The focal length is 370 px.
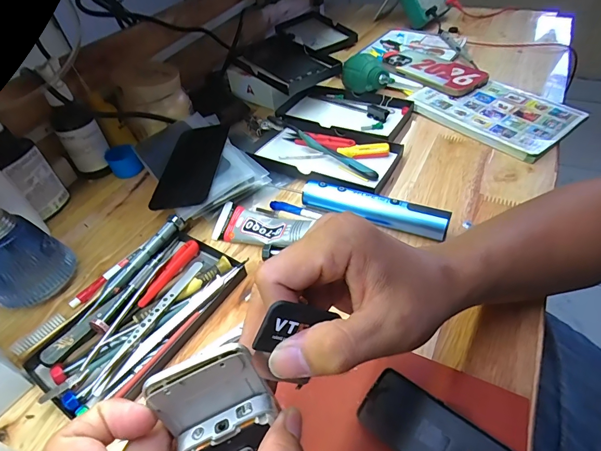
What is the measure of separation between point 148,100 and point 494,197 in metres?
0.458

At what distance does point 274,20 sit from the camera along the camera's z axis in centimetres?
83.2

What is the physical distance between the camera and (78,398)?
0.911ft

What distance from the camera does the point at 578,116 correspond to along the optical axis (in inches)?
19.15

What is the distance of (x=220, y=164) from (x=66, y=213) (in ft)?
0.685

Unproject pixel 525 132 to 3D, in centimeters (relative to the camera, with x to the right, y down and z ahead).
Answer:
(29.0, -12.0, 47.7)

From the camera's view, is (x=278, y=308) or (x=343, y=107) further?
(x=343, y=107)

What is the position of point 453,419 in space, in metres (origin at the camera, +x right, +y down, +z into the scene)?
(0.103, 0.131, 0.250)

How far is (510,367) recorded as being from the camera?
0.921 feet

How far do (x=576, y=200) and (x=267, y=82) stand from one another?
0.422 metres

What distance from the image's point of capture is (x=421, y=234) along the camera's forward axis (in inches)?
14.56

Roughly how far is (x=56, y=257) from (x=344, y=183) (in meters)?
0.304

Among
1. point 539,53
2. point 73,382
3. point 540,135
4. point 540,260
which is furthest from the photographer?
point 539,53

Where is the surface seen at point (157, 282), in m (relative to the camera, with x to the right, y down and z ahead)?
(-0.135, 0.054, 0.350)

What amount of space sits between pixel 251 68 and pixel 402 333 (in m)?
0.518

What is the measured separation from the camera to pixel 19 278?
34.5 centimetres

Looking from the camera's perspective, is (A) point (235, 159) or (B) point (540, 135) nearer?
(A) point (235, 159)

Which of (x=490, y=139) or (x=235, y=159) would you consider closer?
(x=235, y=159)

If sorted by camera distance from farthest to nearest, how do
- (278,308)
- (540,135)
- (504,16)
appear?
1. (504,16)
2. (540,135)
3. (278,308)

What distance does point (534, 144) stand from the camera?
18.13 inches

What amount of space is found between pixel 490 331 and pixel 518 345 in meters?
0.022

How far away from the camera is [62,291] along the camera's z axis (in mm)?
374

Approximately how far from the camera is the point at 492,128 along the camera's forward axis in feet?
1.610
